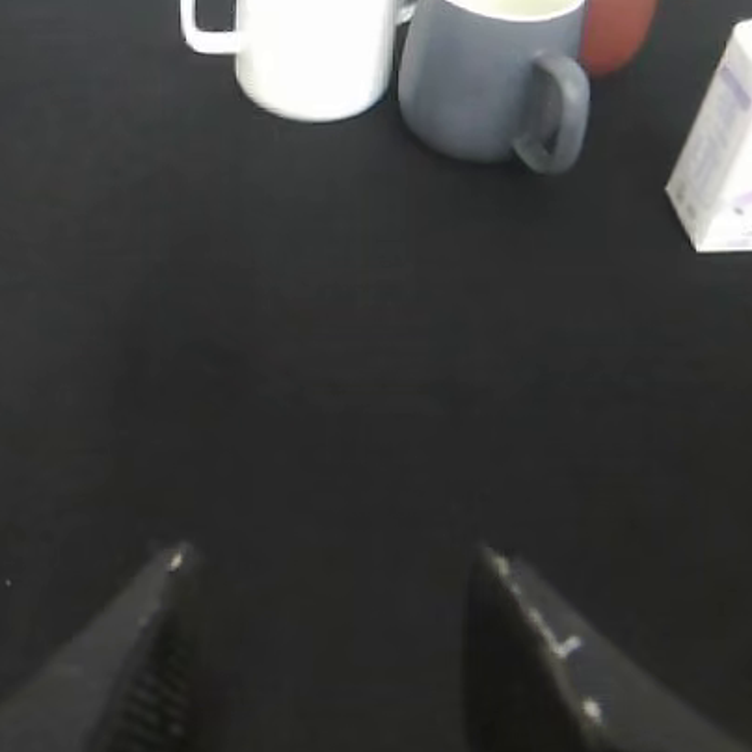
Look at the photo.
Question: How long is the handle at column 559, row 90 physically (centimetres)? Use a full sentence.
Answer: The true length of the handle at column 559, row 90, not its pixel size, is 5.4 centimetres.

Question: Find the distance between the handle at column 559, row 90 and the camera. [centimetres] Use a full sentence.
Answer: The distance between the lens and the handle at column 559, row 90 is 42.8 centimetres.

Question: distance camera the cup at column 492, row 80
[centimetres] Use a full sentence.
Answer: The cup at column 492, row 80 lies at roughly 44.7 centimetres from the camera.

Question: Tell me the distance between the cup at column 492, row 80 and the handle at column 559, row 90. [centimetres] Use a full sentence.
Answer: From the cup at column 492, row 80 to the handle at column 559, row 90 it is 3.5 centimetres.

